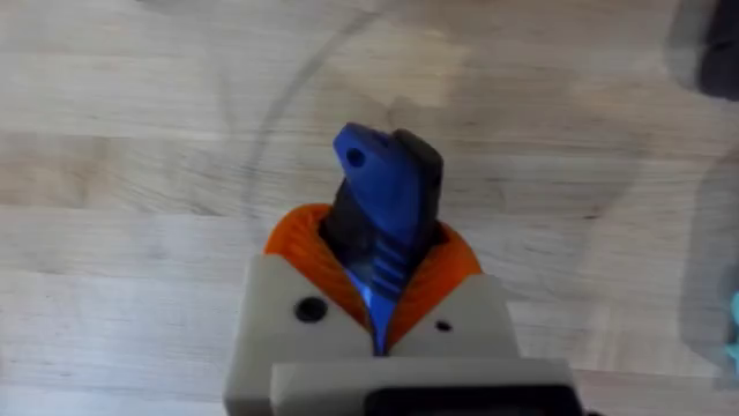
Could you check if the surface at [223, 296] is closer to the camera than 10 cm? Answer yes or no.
no

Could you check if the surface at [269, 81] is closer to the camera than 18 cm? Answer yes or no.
no

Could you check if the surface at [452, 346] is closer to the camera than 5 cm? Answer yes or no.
no

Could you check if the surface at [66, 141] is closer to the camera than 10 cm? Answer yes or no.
no

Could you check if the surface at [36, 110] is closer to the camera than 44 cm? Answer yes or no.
yes

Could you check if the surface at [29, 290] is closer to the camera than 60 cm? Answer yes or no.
yes

